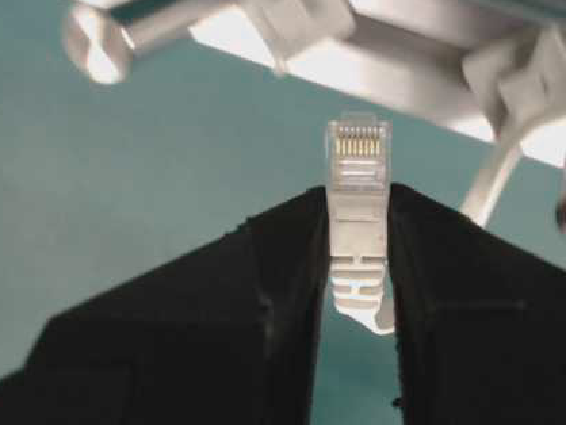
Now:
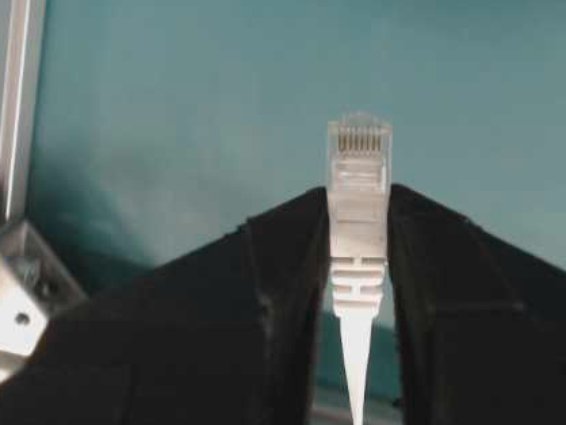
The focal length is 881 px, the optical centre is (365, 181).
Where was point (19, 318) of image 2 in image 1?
out of view
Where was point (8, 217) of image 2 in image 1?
out of view
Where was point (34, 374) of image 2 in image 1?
on the gripper
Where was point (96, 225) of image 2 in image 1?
out of view
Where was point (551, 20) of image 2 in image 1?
out of view
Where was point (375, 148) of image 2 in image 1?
moved
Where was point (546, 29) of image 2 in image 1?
out of view
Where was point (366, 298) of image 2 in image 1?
moved
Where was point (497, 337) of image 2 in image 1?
on the gripper
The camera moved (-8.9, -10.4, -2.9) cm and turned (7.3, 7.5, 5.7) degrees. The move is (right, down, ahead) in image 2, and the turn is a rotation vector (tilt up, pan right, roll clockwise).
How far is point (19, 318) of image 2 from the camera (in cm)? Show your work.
Same point in image 1: out of view, so can't triangulate
Depth ≈ 21.9 cm
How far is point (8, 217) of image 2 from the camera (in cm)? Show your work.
Same point in image 1: out of view, so can't triangulate
Depth ≈ 22.5 cm
